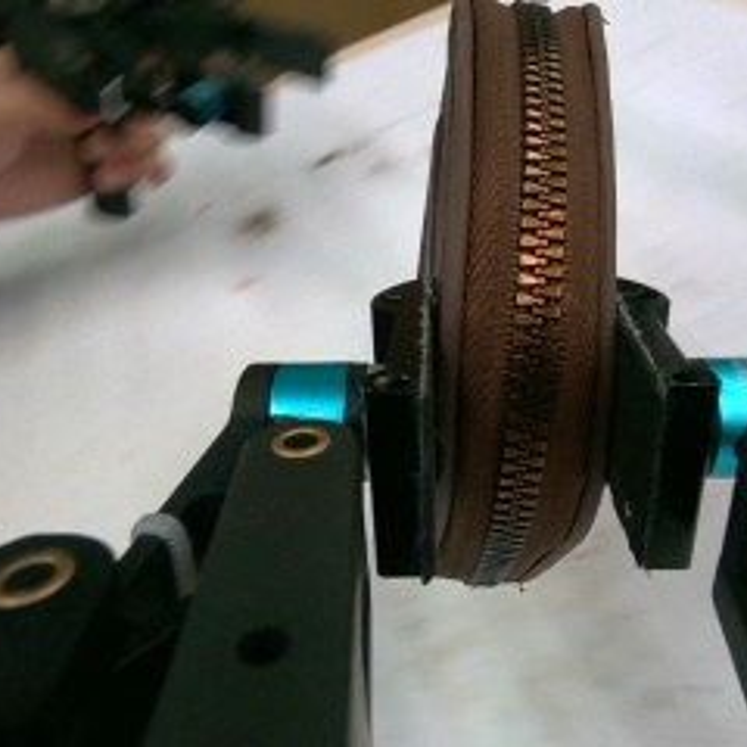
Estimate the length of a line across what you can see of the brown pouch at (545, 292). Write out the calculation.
Physical span ~ 2.4 cm
Edges: (437, 292), (611, 292)
Span in pixels = 611 - 437 = 174 px
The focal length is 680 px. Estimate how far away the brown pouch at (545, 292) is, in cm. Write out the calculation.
Depth = focal length * physical span / span in pixels = 680 * 2.4 / 174 = 9.4 cm
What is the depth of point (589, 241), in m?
0.09
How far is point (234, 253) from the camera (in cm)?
36.3
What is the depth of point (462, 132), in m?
0.09
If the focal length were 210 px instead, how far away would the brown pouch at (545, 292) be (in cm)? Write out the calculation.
Depth = focal length * physical span / span in pixels = 210 * 2.4 / 174 = 2.9 cm
